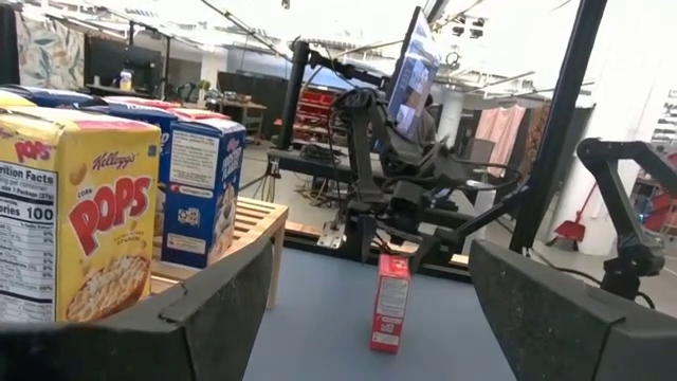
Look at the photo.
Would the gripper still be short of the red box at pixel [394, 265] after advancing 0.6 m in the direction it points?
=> No.
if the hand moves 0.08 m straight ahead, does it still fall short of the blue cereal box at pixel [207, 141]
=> Yes.
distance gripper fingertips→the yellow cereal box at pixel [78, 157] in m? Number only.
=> 0.150
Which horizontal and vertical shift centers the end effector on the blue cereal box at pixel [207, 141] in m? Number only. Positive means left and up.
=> (+0.115, +0.003)
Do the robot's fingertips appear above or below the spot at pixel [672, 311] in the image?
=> Above.
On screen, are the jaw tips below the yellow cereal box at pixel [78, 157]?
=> Yes.
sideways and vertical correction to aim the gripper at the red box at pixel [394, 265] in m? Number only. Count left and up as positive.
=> (-0.063, -0.205)
